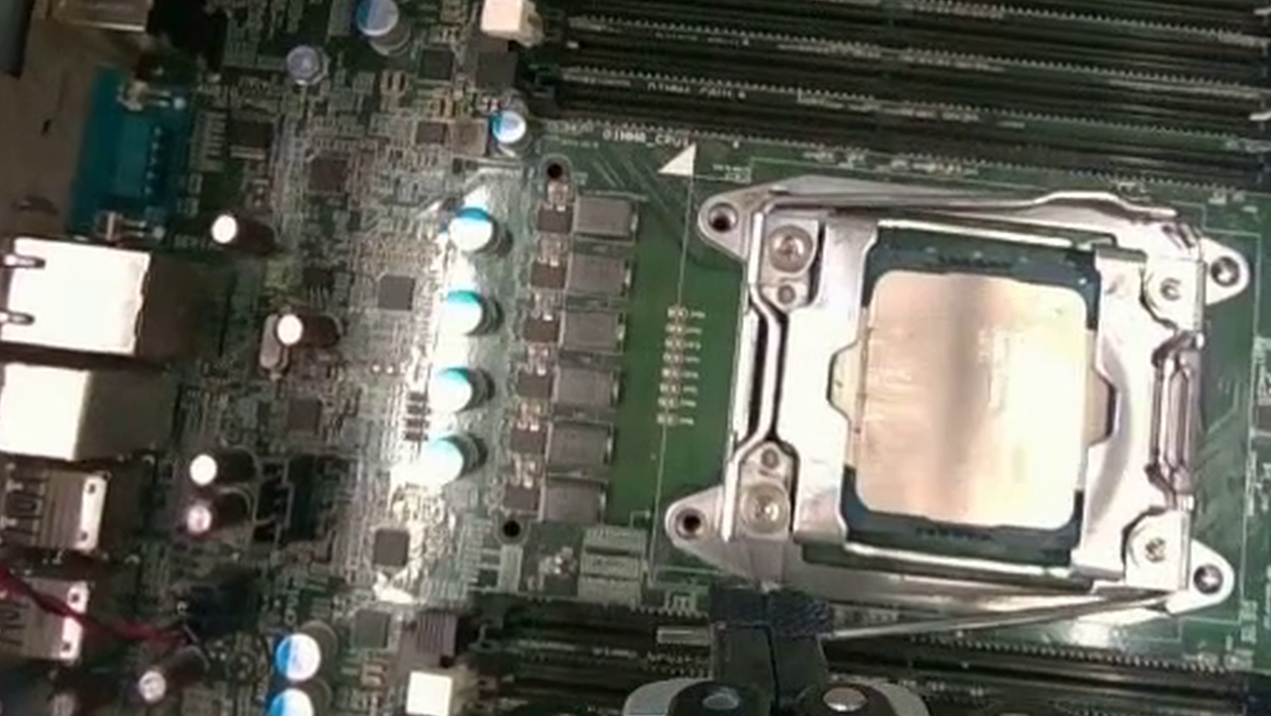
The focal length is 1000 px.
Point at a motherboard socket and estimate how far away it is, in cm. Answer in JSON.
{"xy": [769, 391], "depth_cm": 17.9}
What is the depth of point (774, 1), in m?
0.19
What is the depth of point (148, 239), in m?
0.19
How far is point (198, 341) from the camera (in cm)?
18.4
